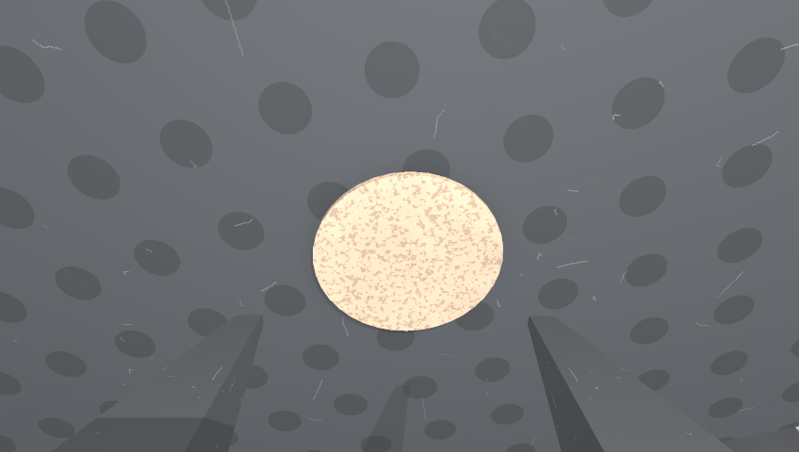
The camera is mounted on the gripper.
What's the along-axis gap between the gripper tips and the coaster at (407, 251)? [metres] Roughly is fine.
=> The coaster at (407, 251) is 0.09 metres ahead.
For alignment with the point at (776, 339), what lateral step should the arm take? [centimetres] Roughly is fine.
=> For the point at (776, 339): 25 centimetres right.
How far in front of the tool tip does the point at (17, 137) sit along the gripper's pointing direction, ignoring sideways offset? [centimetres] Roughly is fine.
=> Roughly 8 centimetres ahead of the tips.
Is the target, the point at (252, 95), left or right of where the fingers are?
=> I'd say left.
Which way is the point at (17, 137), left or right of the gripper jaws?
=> Left, judging by the image.
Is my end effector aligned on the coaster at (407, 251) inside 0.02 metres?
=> No
